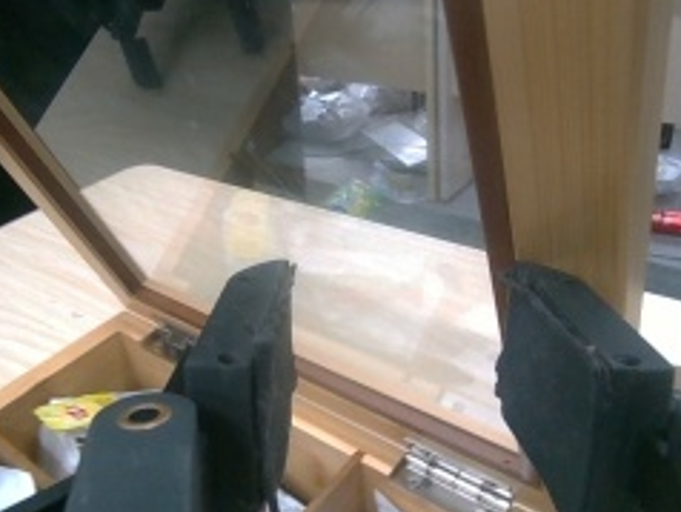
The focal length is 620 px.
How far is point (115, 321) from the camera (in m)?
0.29
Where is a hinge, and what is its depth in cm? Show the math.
Pixel: (459, 484)
Edges: (441, 508), (464, 465)
Apparent span = √((464 − 441)² + (508 − 465)²) = 49 px
Real span ≈ 1.5 cm
Depth = focal length × real span ÷ apparent span = 620 × 1.5 ÷ 49 = 19.0 cm
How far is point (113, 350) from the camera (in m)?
0.29
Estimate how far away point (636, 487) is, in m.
0.07
